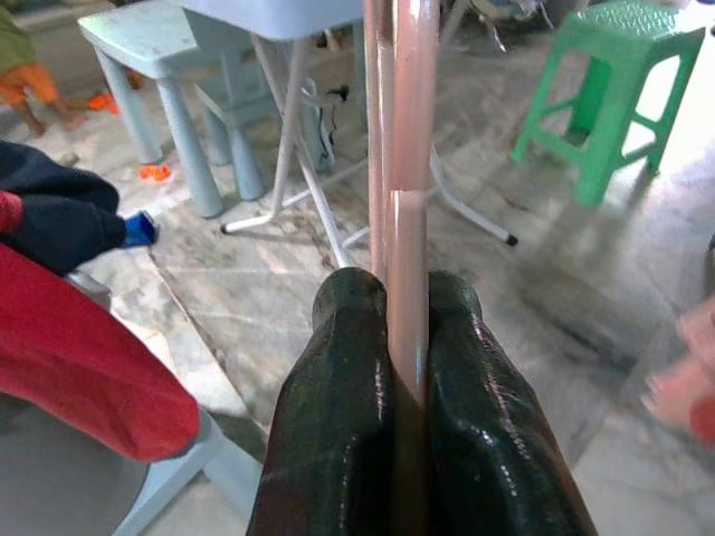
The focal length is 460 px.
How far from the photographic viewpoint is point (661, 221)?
1.211m

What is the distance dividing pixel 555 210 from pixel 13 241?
1236 millimetres

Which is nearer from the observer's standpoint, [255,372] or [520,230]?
[255,372]

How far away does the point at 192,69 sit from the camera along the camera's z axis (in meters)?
1.068

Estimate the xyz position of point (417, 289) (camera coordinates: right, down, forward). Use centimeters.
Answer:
(0.8, 0.3, 6.8)

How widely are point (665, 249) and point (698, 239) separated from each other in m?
0.104

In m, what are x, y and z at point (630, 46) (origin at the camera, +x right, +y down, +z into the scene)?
(0.607, -0.503, 1.030)

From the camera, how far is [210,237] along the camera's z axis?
125.8cm

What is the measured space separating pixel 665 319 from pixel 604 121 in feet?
1.673

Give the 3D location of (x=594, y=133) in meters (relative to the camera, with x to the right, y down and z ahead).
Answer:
(0.603, -0.349, 1.180)

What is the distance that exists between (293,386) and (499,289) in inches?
41.71

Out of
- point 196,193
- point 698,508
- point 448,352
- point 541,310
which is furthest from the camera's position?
point 196,193

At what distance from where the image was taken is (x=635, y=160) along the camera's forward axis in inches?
48.86

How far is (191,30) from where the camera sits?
3.352 feet

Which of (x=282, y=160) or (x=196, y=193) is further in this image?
(x=196, y=193)

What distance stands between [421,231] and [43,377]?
0.312 metres

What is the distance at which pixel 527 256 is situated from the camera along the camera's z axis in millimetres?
1142

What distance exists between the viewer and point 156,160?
1.544m

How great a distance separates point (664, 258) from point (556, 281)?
289 mm

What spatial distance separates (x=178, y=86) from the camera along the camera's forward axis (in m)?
1.075

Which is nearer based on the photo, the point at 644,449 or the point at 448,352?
the point at 448,352

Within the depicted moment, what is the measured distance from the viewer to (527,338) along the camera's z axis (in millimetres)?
974

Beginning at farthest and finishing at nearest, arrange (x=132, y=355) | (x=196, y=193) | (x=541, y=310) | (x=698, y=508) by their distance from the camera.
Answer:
(x=196, y=193) > (x=541, y=310) > (x=698, y=508) > (x=132, y=355)
